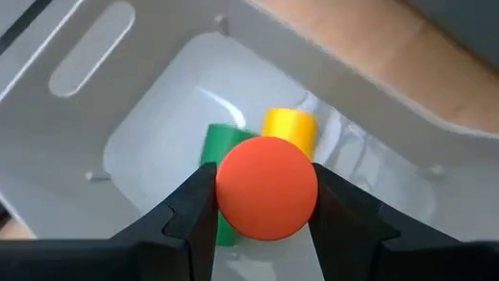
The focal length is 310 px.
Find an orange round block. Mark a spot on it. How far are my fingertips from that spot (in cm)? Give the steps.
Where the fingertips would meet: pixel (261, 182), depth ≈ 11.0 cm
Orange round block: pixel (266, 178), depth ≈ 8.8 cm
Ahead = object depth - fingertip depth = 8.8 - 11.0 = -2.2 cm
Right of the fingertips ≈ 0.0 cm
Down from the fingertips ≈ -0.5 cm
Straight-line distance = √(ahead² + right² + down²) = √((-2.2)² + 0.0² + (-0.5)²) = 2.3 cm
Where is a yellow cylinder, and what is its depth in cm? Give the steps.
Pixel: (290, 124)
Opposite edges: (266, 114), (314, 138)
Apparent span = √((314 - 266)² + (138 - 114)²) = 54 px
Actual span ≈ 2.8 cm
Depth = focal length · actual span / apparent span = 310 · 2.8 / 54 = 16.1 cm
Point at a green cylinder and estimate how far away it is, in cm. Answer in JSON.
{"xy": [224, 136], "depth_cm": 15.8}
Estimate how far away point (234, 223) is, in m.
0.085
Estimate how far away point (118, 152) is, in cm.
20.4
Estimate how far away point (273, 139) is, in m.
0.092
